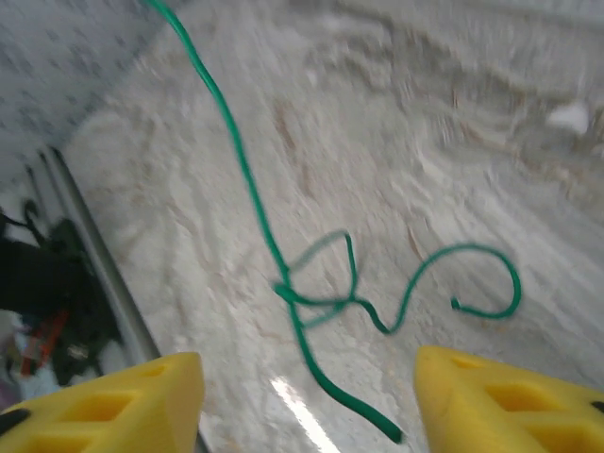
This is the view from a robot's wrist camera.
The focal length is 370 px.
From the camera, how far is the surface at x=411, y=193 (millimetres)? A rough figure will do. 234 mm
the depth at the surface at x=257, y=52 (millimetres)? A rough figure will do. 385 mm
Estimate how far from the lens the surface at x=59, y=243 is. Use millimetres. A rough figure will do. 404 mm
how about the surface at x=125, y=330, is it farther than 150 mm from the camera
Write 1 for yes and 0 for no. 1
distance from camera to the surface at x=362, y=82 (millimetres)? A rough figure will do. 294 mm
